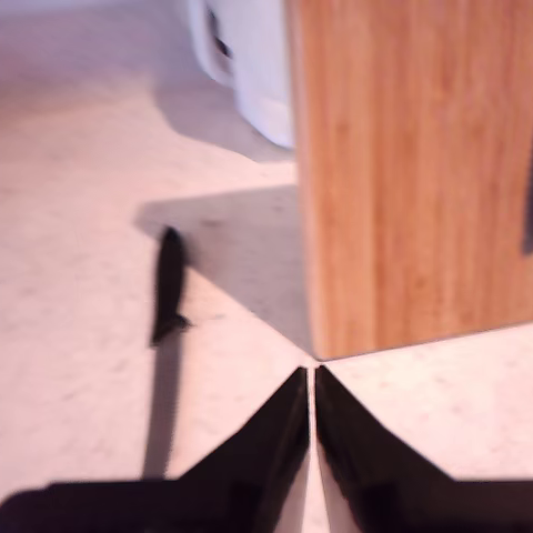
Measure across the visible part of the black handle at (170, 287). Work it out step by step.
True size ≈ 2.0 cm
Edge pixels: (156, 286), (184, 288)
Size in pixels = √((184 − 156)² + (288 − 286)²) = 28 px
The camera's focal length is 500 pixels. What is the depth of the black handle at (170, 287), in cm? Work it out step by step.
Depth = focal length × true size / size in pixels = 500 × 2.0 / 28 = 35.7 cm
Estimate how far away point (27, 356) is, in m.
0.326
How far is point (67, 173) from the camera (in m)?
0.472
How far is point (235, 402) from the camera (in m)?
0.305
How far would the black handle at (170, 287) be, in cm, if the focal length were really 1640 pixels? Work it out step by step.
Depth = focal length × true size / size in pixels = 1640 × 2.0 / 28 = 117.1 cm
